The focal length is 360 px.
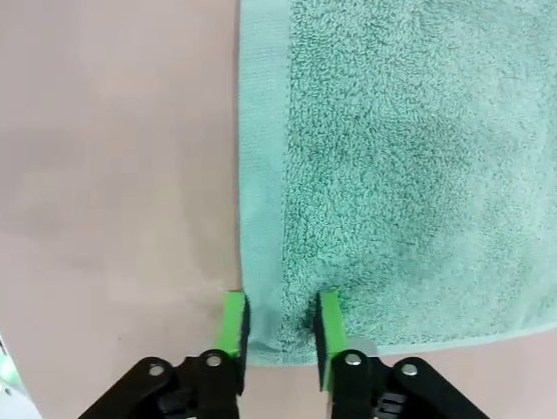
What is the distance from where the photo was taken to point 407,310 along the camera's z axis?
16.0cm

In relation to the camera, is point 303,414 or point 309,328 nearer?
point 309,328

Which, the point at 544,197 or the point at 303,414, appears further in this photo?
the point at 303,414

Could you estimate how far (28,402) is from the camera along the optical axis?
0.33 m

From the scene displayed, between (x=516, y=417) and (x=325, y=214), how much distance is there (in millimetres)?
245

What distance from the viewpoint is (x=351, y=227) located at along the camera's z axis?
0.14m

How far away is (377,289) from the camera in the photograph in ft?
0.51

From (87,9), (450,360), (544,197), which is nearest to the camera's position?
(87,9)

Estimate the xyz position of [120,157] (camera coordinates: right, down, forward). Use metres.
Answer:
(-0.061, -0.020, 0.129)

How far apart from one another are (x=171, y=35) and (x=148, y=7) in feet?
0.05

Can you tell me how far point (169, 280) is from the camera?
148 mm

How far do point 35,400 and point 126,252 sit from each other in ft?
0.48

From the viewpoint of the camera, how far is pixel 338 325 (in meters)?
0.12

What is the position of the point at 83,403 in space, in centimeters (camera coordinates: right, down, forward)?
(-11.8, 11.6, 17.4)

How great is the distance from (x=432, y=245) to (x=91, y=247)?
0.15 m

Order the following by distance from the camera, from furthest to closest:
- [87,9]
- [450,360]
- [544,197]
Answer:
[450,360] > [544,197] > [87,9]

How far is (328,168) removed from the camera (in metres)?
0.14

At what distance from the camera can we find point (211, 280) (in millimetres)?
149

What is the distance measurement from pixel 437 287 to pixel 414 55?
0.339 ft

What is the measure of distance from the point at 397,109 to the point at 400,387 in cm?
9.7

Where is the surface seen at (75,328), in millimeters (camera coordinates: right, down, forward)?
(-102, 59, 155)

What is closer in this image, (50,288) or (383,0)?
(383,0)

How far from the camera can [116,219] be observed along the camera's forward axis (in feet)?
0.45
